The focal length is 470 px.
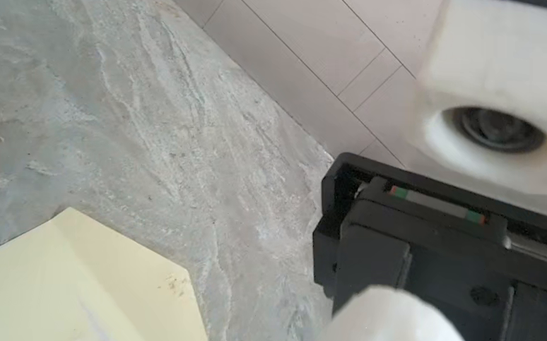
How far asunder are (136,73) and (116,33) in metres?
0.06

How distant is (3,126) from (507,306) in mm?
488

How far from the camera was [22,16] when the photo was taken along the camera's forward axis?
1.869 ft

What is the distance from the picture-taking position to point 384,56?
72.8 centimetres

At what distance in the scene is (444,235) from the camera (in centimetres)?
13.3

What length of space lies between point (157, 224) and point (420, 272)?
42.5cm

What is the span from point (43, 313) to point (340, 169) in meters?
0.35

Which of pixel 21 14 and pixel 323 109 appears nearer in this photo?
pixel 21 14

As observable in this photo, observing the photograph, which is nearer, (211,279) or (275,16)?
(211,279)

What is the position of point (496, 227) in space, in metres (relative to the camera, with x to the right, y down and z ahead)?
(0.066, 0.016, 0.132)

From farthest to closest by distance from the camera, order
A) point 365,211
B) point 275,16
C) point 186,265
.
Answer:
point 275,16
point 186,265
point 365,211

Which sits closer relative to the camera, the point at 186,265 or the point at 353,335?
the point at 353,335

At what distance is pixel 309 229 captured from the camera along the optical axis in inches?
25.83

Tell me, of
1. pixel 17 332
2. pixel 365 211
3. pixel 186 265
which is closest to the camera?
pixel 365 211

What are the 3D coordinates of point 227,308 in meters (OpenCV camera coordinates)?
(-0.039, 0.129, 0.531)

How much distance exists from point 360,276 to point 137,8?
63.1 cm

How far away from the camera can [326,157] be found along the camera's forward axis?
764mm

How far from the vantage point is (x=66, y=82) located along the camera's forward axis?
559mm

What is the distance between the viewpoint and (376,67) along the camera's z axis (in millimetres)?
742

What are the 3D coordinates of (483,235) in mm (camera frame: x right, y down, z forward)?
(61, 18, 131)

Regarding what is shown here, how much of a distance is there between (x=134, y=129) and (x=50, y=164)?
9.9cm

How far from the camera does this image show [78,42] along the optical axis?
59.6 cm

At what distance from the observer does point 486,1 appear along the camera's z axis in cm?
7.8
